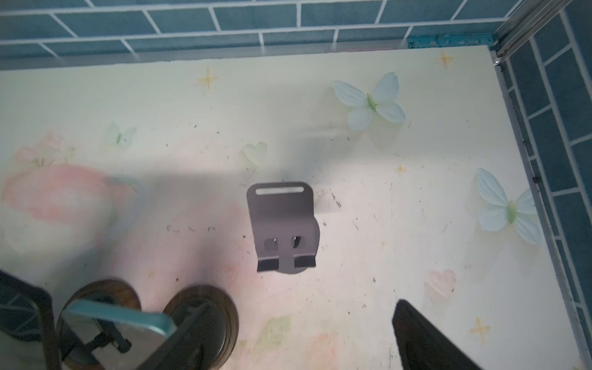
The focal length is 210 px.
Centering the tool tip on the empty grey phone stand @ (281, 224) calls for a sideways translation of 1.6cm to the left.
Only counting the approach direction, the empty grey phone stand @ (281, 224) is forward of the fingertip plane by 10.4cm.
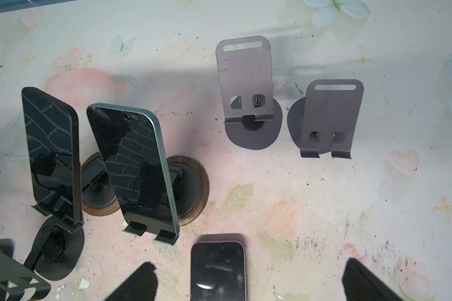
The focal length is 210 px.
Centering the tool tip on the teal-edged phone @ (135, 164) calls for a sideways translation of 10.8cm to the left.
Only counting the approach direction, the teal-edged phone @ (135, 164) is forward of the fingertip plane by 11.7cm.
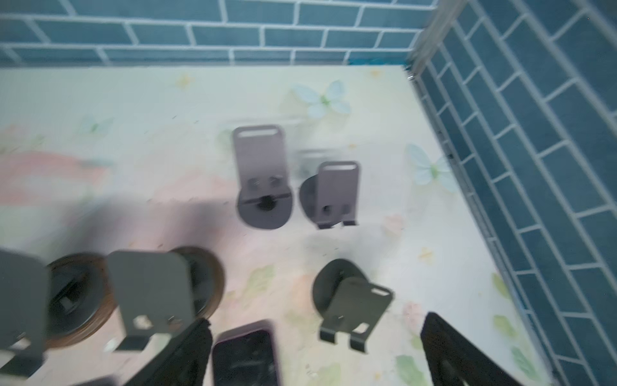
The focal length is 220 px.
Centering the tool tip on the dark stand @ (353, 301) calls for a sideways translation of 4.5cm to the right.
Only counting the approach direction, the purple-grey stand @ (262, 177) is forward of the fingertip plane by 18.8cm.
